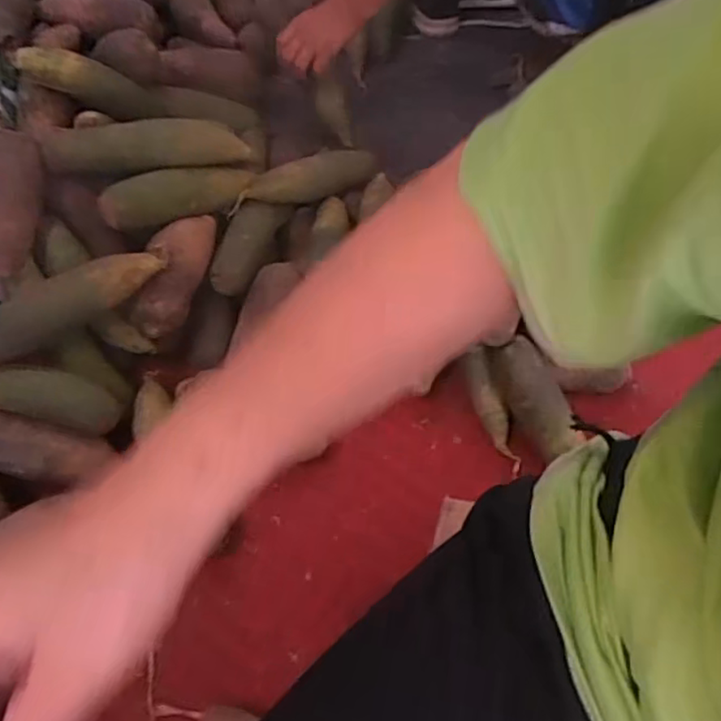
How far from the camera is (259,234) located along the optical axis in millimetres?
755

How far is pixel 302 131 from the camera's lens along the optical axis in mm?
996

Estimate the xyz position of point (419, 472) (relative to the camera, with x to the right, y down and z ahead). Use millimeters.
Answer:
(66, 126, 710)

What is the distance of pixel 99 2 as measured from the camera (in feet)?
3.110

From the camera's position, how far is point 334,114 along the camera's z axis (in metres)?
1.002

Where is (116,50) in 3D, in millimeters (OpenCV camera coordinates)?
(-316, -401, 821)

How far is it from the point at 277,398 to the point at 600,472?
0.204 meters

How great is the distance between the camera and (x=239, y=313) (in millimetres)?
752

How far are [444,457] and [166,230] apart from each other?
399 mm

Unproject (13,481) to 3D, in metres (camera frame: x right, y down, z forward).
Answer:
(-0.362, 0.126, 0.662)

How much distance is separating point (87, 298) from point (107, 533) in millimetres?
487

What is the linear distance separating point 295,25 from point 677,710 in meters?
0.893

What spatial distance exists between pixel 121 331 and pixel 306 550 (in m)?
0.312

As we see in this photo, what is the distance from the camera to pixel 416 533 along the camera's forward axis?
2.277ft

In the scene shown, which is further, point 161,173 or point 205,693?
point 161,173

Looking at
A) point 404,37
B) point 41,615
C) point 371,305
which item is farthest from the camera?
point 404,37

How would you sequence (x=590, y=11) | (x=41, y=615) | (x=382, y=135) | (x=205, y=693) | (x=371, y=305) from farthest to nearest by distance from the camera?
(x=382, y=135)
(x=590, y=11)
(x=205, y=693)
(x=371, y=305)
(x=41, y=615)

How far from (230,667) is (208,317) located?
375mm

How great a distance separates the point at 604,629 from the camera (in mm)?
277

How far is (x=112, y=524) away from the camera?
0.214 m

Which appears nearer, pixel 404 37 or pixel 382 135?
pixel 382 135

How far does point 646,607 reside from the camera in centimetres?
25.1

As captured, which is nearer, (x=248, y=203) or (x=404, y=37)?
(x=248, y=203)
